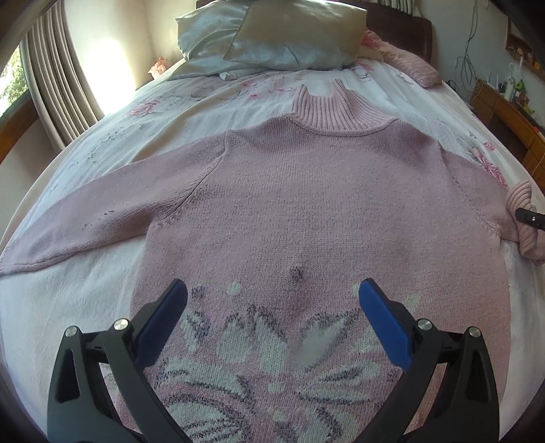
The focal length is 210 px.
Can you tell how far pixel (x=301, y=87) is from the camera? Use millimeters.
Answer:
331 mm
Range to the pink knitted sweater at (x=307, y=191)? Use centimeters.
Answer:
22.1 cm
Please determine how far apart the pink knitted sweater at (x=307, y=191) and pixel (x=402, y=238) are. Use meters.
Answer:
0.113 m
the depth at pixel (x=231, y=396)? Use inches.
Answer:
4.6 in
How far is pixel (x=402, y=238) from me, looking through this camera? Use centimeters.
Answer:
18.2 cm
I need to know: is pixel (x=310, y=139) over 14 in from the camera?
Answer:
No
